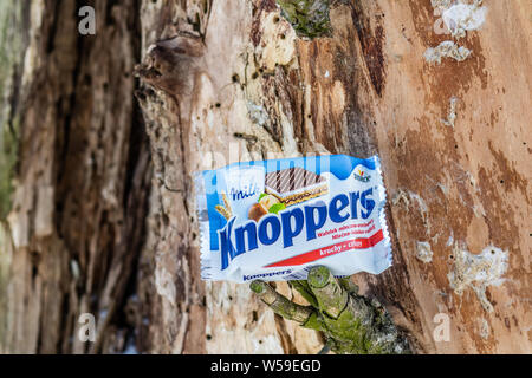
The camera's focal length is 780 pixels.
**How much distance separates the camera from the knoppers candy wrapper at (292,219)?**
39.0 centimeters

**What's the distance to the spot at (231,311) from the camera position?**
46.3 centimeters

**I'm wondering how far the knoppers candy wrapper at (292,219) is from the spot at (168,181).**
12.2 centimeters

**Estimate how far from the lens the spot at (202,51) is.**
44.2 centimeters

**What's the depth of the spot at (481,58) in this frame?**
37.7 centimeters

**At what distance from the camera does the spot at (168,181) appear?**
48.5 centimeters

**How distant is the spot at (202,51) from the spot at (481,58)?**
15.6 centimeters

